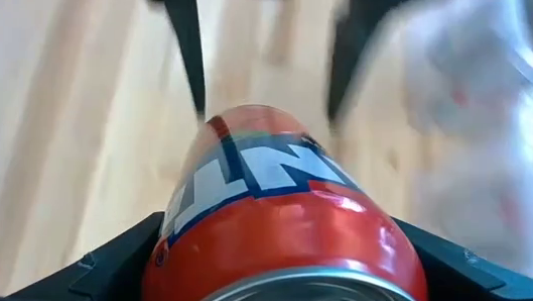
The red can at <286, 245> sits forty-eight millimetres from the gripper's fingertips.
